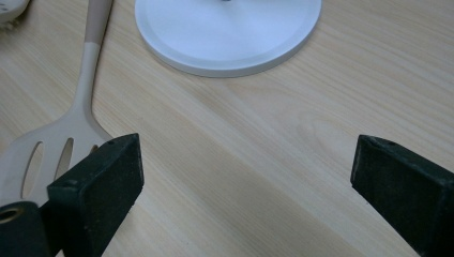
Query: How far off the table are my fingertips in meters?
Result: 0.086
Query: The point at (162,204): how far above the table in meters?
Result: 0.000
